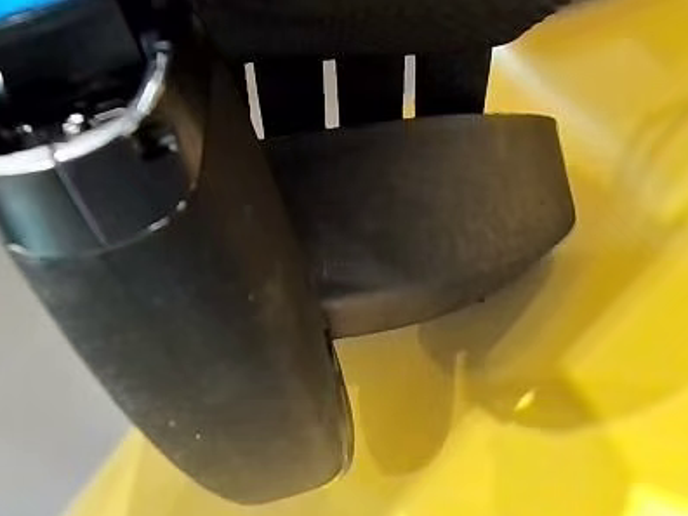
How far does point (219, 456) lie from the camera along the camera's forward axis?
2.99 inches

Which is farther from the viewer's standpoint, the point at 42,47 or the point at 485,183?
the point at 485,183

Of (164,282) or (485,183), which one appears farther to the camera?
(485,183)

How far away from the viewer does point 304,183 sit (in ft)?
0.245

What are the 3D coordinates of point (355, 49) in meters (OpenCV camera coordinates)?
(0.001, -0.026, 0.065)

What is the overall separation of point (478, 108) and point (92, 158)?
71 millimetres

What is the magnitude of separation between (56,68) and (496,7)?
4.7 cm

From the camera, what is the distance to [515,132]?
0.278 ft

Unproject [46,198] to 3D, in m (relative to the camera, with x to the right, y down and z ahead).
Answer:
(-0.029, -0.006, 0.049)

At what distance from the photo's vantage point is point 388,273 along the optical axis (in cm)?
7.7

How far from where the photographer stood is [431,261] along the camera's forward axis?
3.07 inches

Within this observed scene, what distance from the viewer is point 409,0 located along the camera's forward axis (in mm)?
56

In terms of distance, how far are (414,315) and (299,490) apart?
0.114ft

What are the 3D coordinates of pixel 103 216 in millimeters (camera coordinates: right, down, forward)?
(-24, -4, 50)

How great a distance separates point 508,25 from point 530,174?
28 mm

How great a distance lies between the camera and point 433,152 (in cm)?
8.0

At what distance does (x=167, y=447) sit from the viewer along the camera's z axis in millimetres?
74

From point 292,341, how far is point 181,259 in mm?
20

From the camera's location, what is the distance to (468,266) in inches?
3.09

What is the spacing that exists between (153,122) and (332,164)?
3.2 cm
